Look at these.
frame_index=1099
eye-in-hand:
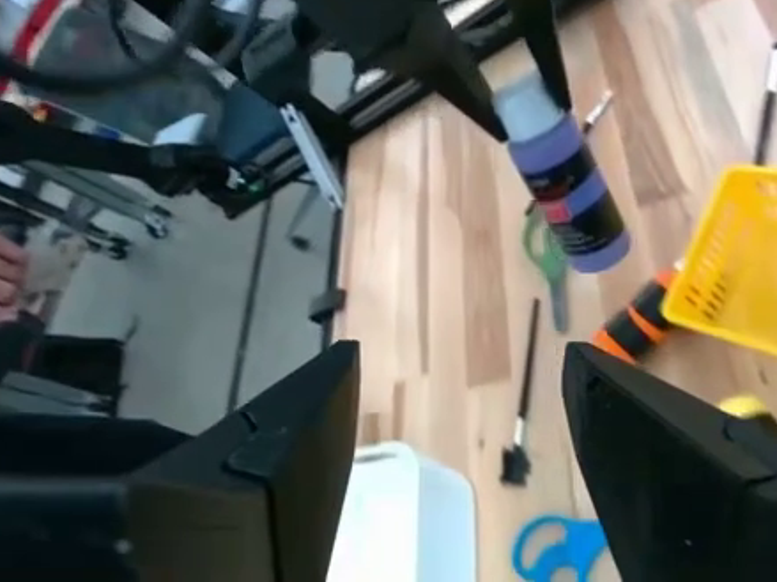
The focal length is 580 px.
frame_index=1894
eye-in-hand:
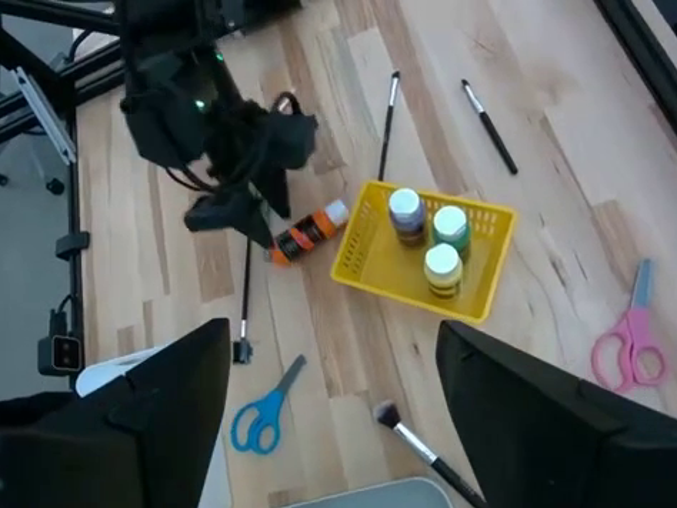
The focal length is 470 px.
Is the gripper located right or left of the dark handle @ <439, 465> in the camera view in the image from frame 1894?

left

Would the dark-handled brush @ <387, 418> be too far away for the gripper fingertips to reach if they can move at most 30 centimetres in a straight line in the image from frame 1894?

yes

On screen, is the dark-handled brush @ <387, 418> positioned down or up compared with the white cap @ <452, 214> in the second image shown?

down

